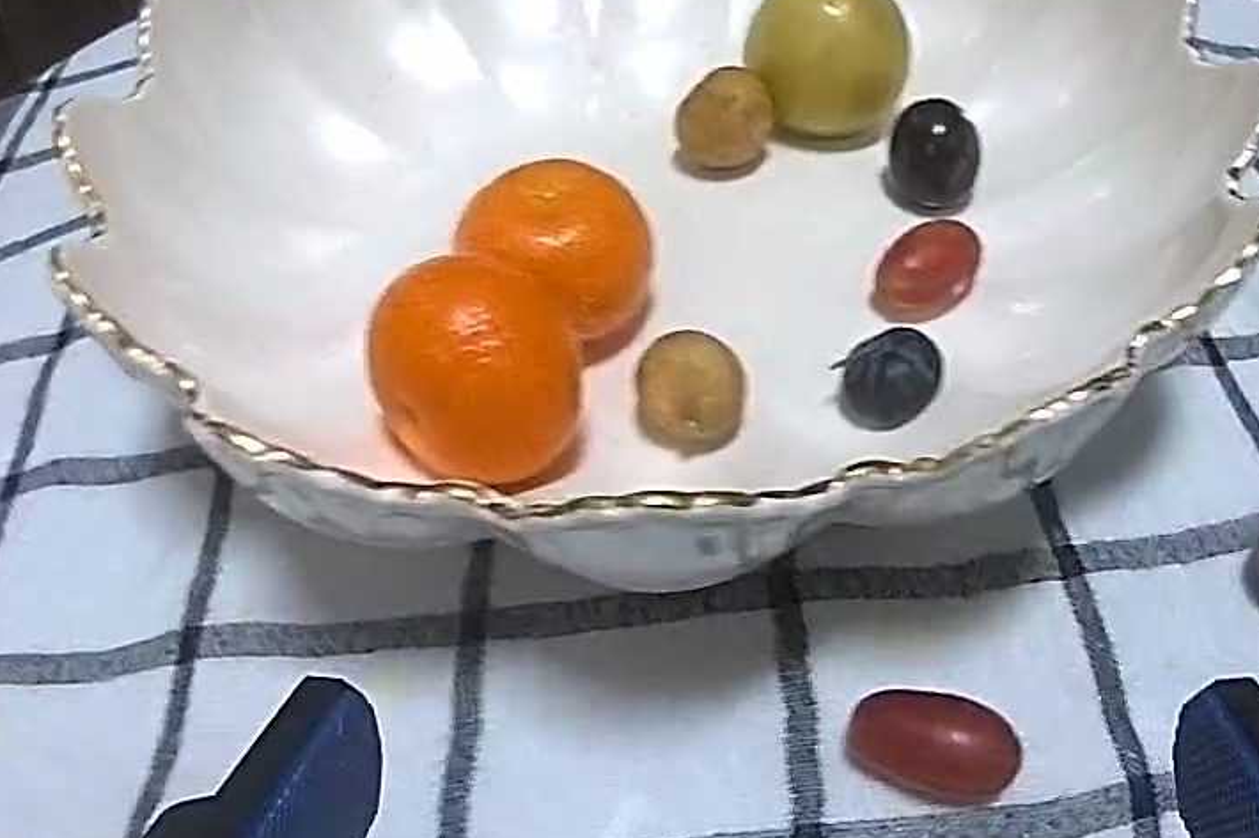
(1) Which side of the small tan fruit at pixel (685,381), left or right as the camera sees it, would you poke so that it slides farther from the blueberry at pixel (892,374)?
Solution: Right.
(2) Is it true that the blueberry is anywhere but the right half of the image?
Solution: No.
